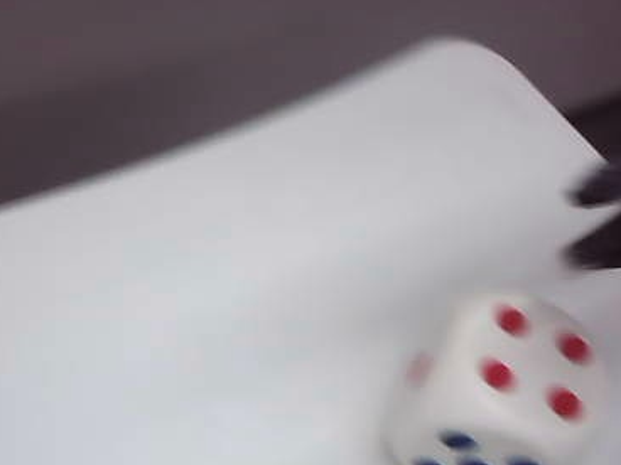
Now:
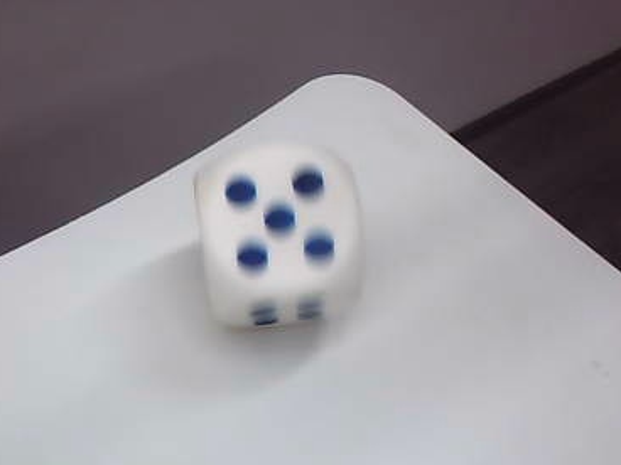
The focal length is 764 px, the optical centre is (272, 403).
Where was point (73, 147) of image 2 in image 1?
[177, 87]
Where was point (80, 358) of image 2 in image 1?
[183, 282]
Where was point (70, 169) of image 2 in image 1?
[170, 108]
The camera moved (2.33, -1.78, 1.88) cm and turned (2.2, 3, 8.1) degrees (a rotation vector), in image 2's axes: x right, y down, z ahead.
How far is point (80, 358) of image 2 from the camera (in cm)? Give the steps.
Match in image 1: (183, 282)
Lens distortion: small
Without the rotation = (183, 282) rotated by (-2.2, -3, -8.1) degrees = (129, 328)
Disparity in x = 129 - 80 = 49 px
Pixels from centre = 129 - 272 = -143 px
Depth = (focal length * move right - pixels from centre * move ahead) / disparity = (764 * 2.33 - (-143) * 1.88) / 49 = (1780.12 - (-268.84)) / 49 = 2048.96 / 49 = 41.8 cm
